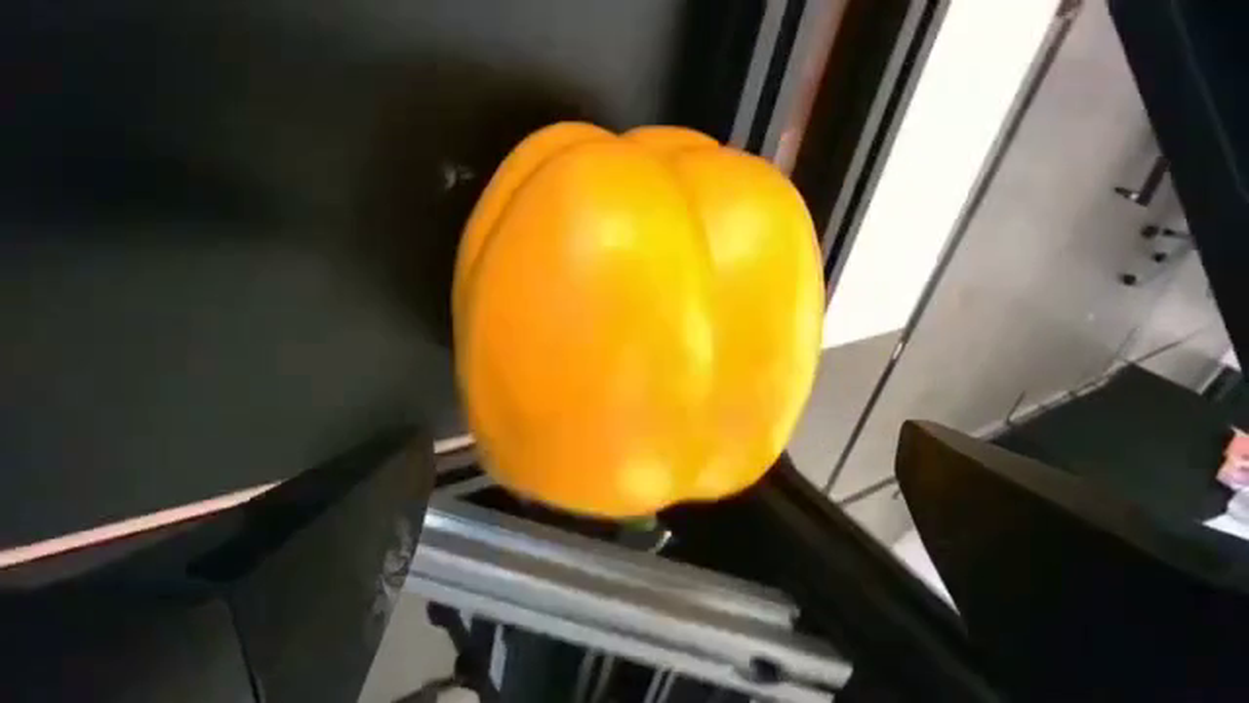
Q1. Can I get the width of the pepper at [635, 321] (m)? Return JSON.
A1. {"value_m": 0.078}

